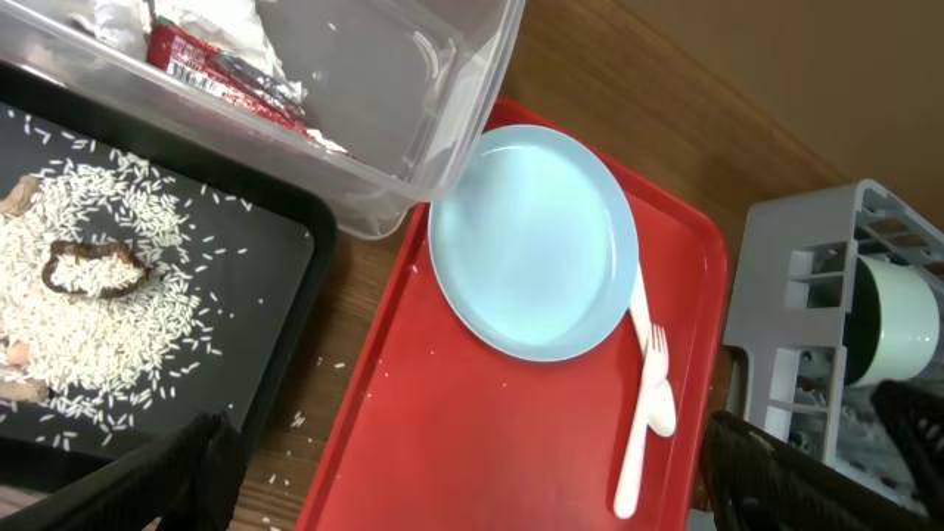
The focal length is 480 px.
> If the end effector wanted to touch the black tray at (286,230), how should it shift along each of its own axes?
12.3 centimetres to the left, 4.5 centimetres down, 22.3 centimetres forward
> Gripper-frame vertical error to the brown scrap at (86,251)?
3.0 centimetres down
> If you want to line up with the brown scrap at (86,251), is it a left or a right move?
left
